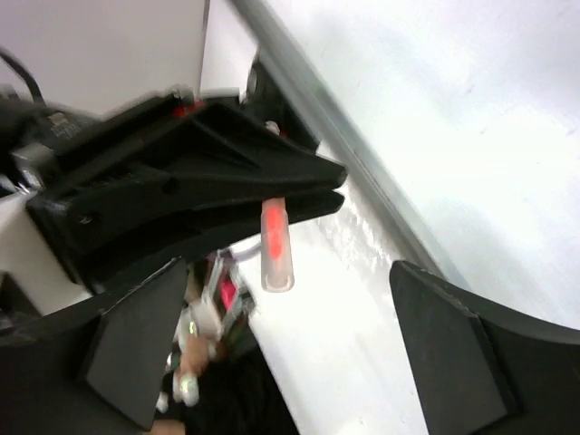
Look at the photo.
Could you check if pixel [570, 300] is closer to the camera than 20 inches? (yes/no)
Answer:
yes
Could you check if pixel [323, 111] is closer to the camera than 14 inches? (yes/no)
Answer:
no
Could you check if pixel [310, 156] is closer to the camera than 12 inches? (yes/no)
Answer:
yes
